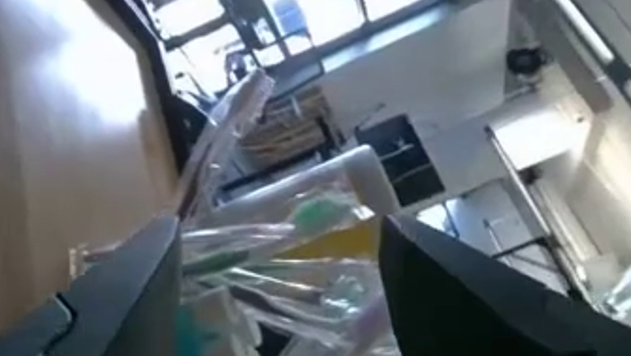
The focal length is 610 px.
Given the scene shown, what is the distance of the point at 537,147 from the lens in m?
5.485

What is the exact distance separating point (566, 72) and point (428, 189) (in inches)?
87.34

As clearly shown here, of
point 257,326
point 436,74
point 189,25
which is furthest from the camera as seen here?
point 436,74

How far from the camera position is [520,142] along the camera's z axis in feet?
18.112

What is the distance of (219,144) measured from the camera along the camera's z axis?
1.199ft

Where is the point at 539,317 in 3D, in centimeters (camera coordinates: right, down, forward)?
(2.4, 1.5, 7.3)

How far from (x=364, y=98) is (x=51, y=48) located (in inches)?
192.10

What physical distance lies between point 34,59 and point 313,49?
4471 millimetres

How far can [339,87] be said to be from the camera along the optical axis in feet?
17.023

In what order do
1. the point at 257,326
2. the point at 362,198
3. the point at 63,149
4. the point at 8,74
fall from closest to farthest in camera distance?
the point at 257,326, the point at 8,74, the point at 63,149, the point at 362,198

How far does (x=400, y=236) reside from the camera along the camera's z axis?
9.9 centimetres

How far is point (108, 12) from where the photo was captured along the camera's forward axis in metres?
0.691

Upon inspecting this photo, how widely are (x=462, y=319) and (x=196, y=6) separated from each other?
407.6 centimetres

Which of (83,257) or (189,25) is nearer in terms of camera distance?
(83,257)

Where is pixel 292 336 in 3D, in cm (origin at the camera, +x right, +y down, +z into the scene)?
(-1.3, 8.5, 33.9)

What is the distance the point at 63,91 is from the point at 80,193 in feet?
0.315

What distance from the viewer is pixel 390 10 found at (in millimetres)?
4940

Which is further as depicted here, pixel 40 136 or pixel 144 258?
pixel 40 136

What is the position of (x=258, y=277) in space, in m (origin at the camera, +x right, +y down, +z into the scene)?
(-0.034, 0.058, 0.361)

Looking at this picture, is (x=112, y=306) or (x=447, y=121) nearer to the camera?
(x=112, y=306)

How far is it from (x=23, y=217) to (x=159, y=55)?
48.1cm

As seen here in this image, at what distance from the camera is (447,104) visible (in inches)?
216.46

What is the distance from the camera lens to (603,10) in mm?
4654
